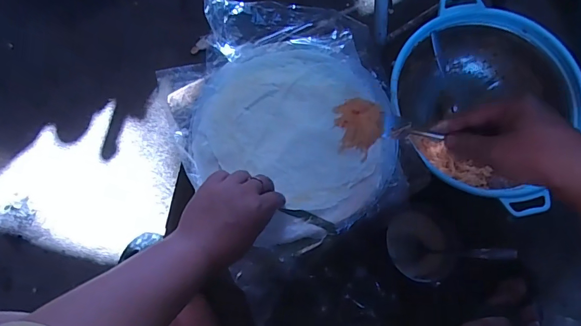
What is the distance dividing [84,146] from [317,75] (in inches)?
14.91

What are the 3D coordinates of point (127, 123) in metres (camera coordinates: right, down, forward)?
(-0.256, -0.062, 0.651)

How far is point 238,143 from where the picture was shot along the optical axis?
1.607ft

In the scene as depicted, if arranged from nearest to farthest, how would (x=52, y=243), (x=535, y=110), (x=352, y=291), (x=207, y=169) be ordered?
(x=535, y=110)
(x=207, y=169)
(x=352, y=291)
(x=52, y=243)

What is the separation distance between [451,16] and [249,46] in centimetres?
28.9

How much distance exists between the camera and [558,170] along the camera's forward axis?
0.284 meters

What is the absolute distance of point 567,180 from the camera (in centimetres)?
28.1

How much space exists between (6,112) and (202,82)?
1.110 ft

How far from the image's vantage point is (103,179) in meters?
0.619

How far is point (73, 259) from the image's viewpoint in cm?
60.1

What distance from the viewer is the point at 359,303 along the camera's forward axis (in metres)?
0.521

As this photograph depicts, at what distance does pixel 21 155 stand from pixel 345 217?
1.670 feet

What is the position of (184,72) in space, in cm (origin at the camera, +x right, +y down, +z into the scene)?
(-12.7, -10.9, 49.9)

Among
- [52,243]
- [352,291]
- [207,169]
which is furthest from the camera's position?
[52,243]

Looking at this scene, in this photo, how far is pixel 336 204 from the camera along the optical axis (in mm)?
468

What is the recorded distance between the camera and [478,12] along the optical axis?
1.920 feet

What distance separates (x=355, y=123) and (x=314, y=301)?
0.256 m

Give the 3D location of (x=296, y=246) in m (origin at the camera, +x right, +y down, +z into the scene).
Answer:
(0.007, 0.092, 0.457)

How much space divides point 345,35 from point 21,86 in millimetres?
487

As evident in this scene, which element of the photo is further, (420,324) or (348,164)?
(420,324)

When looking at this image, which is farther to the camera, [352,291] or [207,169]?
[352,291]

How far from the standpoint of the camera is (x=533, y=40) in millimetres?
584

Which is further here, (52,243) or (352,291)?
(52,243)
